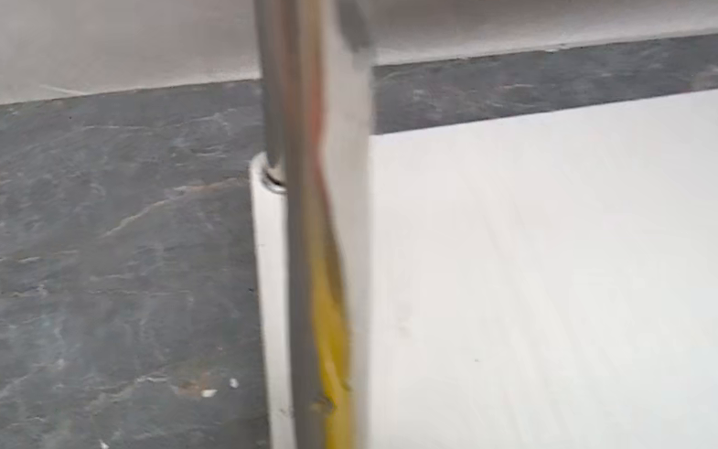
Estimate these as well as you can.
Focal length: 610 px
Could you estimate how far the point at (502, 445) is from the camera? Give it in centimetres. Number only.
22.7
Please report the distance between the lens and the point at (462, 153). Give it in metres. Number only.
0.337
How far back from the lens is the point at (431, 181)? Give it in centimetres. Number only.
32.2
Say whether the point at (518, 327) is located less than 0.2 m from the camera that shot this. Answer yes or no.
no
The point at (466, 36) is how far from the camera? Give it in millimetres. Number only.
526
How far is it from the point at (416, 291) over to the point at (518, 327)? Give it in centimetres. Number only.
4.3
